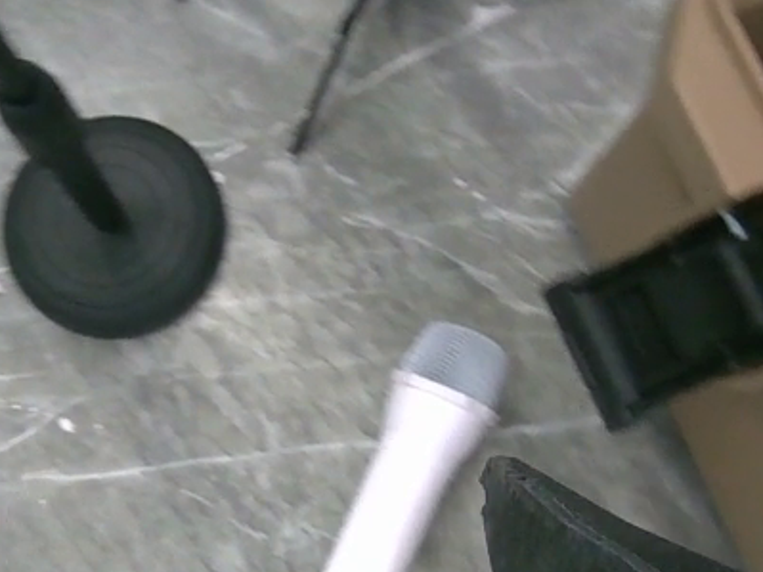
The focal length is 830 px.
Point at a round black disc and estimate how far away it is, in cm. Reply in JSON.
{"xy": [111, 284], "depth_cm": 39.8}
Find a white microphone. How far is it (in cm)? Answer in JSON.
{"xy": [450, 374], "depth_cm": 35.6}
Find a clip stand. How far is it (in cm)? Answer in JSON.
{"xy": [111, 211], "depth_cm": 37.6}
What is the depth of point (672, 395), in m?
0.261
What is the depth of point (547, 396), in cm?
39.9
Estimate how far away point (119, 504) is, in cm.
39.6
